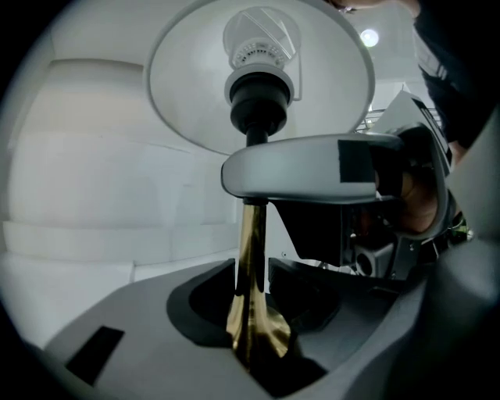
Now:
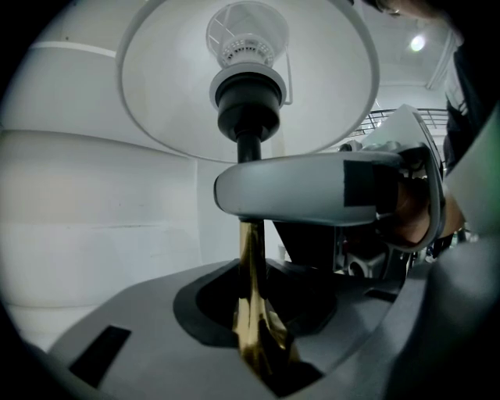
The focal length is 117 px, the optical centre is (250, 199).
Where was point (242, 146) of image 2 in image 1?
on the gripper
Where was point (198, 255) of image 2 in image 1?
[233, 199]
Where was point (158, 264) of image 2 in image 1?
[188, 195]
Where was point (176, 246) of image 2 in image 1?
[212, 181]
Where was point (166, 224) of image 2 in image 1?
[206, 156]
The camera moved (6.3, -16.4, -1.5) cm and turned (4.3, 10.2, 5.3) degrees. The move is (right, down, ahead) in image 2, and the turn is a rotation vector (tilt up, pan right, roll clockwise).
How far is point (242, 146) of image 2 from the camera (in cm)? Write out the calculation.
In image 1: it moves with the camera, so can't triangulate
Depth ≈ 9.4 cm
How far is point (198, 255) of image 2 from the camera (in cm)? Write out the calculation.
In image 1: (233, 199)
Lens distortion: too large to triangulate
Depth ≈ 37.5 cm
